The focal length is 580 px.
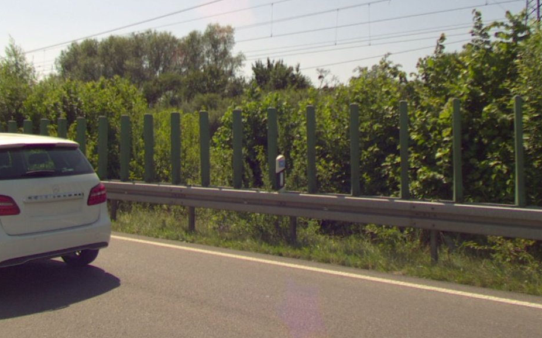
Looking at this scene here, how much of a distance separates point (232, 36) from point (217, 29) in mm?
1830

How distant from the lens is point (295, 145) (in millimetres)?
12602

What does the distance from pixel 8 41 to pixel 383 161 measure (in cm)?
1523

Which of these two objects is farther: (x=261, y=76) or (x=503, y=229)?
(x=261, y=76)

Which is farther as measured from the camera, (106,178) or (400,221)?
(400,221)

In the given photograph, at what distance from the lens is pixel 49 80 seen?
21220 mm

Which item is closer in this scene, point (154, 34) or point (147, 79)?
point (147, 79)

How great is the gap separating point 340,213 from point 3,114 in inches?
564

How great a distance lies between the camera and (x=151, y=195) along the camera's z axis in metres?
5.03

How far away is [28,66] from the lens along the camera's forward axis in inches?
787

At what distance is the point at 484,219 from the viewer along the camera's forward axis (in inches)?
269

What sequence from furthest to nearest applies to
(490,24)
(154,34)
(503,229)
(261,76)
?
1. (154,34)
2. (261,76)
3. (490,24)
4. (503,229)

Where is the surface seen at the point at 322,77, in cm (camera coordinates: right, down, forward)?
(401, -722, 4776)

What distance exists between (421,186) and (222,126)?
5.48 m

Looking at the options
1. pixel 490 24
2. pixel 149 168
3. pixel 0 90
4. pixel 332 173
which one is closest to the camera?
pixel 149 168

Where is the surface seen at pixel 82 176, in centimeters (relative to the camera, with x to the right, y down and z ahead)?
(-151, 6, 452)

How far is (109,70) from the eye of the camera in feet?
232

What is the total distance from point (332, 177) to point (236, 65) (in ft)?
205

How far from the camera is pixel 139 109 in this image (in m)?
15.1

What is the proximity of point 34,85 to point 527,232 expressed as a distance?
687 inches

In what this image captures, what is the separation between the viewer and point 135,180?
4897 mm

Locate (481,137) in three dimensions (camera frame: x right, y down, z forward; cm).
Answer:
(318, -50, 946)

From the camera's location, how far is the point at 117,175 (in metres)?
4.88
